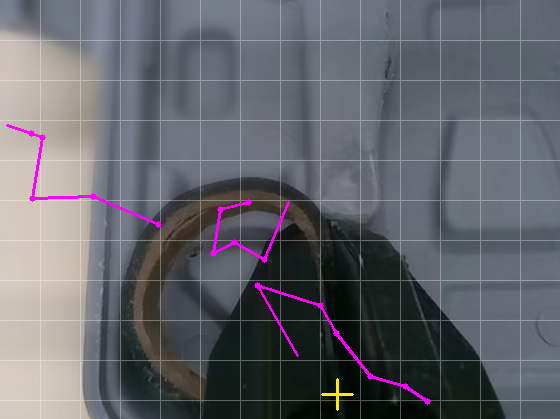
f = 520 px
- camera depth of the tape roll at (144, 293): 93 mm
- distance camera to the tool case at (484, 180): 114 mm
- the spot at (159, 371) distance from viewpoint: 92 mm
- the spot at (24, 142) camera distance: 131 mm
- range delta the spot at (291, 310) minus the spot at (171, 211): -28 mm
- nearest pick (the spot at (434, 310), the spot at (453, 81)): the spot at (434, 310)
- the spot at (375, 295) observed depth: 71 mm
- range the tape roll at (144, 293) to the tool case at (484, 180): 75 mm
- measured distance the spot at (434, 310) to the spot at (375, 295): 8 mm
